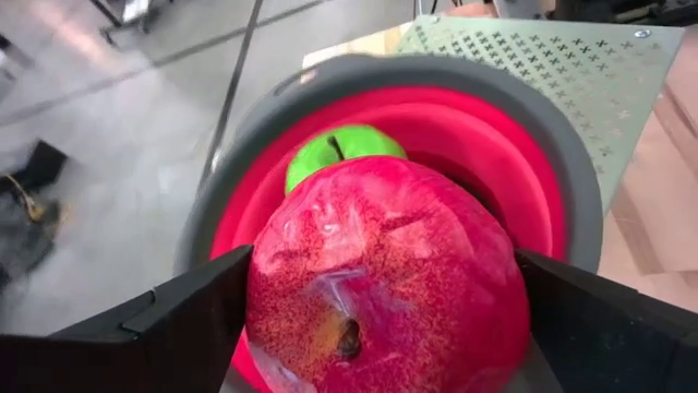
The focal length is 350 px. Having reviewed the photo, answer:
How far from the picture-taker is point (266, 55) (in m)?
2.445

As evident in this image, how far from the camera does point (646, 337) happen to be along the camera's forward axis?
0.207 feet

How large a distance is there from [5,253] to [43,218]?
29.6 centimetres

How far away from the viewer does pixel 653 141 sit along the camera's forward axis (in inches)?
13.60

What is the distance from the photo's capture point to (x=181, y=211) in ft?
6.275

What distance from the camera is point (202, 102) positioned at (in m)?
2.417

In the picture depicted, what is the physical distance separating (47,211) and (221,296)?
3079mm

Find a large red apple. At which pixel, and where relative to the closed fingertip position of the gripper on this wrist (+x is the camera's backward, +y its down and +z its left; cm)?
[388,277], offset (3.7, -0.3, 0.3)

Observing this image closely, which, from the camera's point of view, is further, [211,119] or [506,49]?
[211,119]

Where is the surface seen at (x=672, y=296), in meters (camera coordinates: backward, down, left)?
(-0.278, 0.077, -0.254)

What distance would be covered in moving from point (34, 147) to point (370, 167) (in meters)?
3.359

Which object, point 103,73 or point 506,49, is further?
point 103,73

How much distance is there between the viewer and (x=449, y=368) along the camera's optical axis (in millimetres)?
69

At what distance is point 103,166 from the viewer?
2459mm

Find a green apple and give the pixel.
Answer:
[339,153]

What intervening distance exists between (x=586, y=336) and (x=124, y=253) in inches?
88.72

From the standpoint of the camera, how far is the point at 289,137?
0.234 metres

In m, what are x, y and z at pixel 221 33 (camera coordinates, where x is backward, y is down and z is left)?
(-2.878, -1.365, 1.069)

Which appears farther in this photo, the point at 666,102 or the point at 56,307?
the point at 56,307
